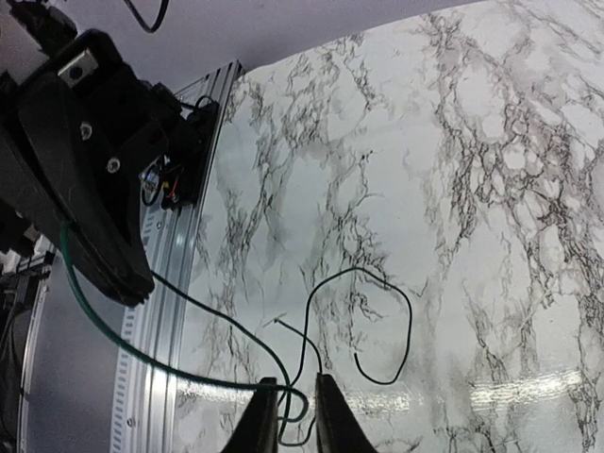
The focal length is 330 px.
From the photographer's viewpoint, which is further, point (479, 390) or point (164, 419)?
point (164, 419)

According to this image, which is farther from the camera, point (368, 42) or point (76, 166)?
point (368, 42)

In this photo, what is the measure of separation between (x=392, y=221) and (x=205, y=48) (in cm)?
50.6

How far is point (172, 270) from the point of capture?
1.284 feet

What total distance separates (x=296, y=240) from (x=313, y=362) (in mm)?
121

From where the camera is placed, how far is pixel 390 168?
0.308 meters

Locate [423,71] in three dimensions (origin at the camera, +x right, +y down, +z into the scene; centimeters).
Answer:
(15.6, -18.5, 34.3)

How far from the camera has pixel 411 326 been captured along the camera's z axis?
23.6cm

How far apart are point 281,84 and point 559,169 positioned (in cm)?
38.5

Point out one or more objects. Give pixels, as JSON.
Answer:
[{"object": "thin black cable", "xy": [409, 331]}]

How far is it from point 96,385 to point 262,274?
321 millimetres

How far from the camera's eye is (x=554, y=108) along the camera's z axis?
0.797ft

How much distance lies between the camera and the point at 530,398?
16.7 centimetres

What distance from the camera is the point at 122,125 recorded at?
130 mm

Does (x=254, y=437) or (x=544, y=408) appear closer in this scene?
(x=254, y=437)

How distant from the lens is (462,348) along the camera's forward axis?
0.209m

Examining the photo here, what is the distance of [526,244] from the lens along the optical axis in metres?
0.216

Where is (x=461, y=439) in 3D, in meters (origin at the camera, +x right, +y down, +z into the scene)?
(0.121, 0.156, 0.179)
